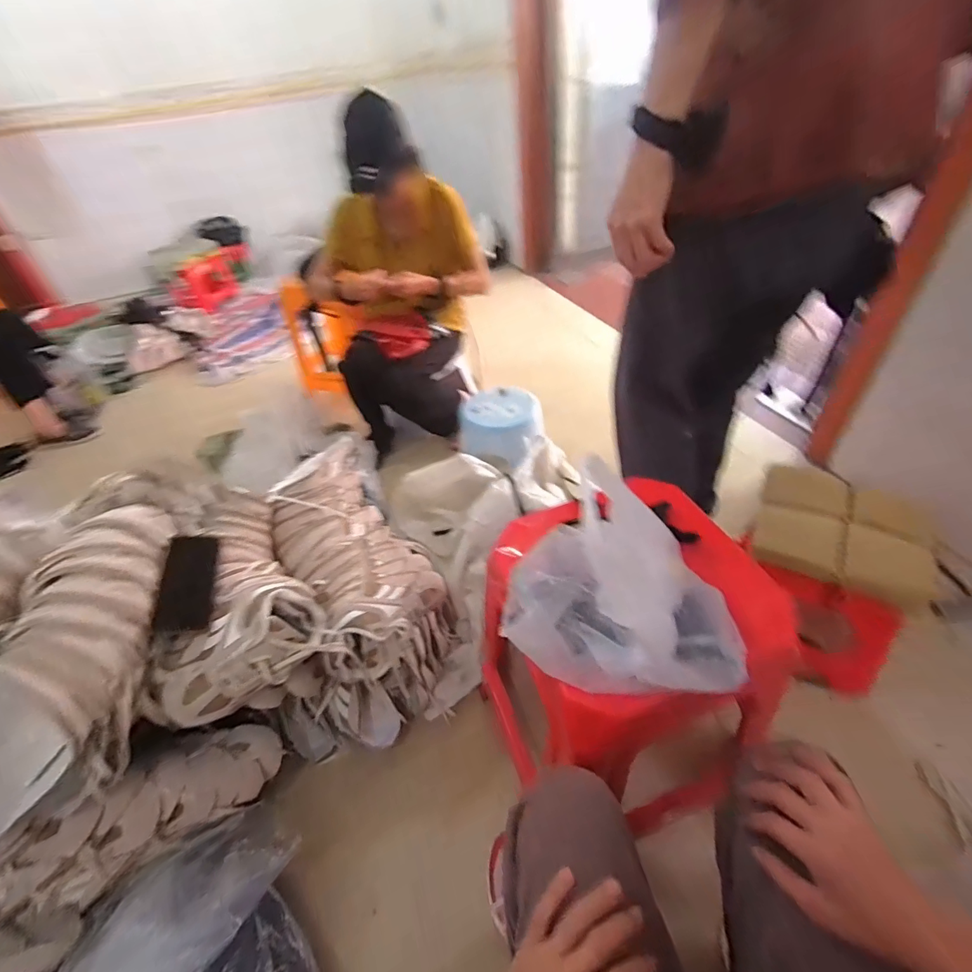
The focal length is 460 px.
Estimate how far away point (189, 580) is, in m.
0.73
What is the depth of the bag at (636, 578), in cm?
46.5
